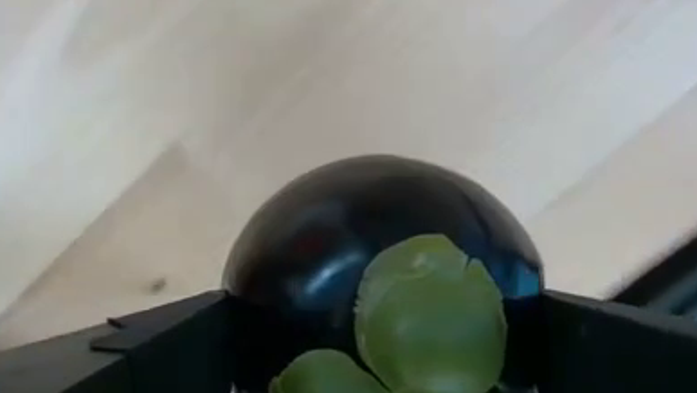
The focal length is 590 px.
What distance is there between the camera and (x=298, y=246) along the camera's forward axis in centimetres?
9.9

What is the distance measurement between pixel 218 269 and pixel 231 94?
0.189ft

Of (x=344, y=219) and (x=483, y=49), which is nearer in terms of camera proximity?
(x=344, y=219)

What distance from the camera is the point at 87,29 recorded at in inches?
6.14

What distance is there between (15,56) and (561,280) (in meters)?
0.18

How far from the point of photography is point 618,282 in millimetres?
209

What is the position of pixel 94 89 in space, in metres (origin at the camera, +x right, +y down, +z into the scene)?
(-0.071, -0.030, 0.162)

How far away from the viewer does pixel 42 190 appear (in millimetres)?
172

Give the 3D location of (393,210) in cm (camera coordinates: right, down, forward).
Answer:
(0.7, 0.2, 9.9)

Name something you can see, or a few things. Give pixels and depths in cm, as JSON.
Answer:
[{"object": "dark round fruit", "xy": [379, 282], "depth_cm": 9.0}]

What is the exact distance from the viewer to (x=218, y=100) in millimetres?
167

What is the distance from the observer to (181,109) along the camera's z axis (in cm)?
16.7

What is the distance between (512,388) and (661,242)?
0.438 feet

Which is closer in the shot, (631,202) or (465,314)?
(465,314)

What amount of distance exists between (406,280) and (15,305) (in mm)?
155

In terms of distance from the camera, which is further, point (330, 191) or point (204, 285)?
point (204, 285)

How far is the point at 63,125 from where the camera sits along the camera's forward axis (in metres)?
0.17

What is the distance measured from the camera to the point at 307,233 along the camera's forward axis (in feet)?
0.33
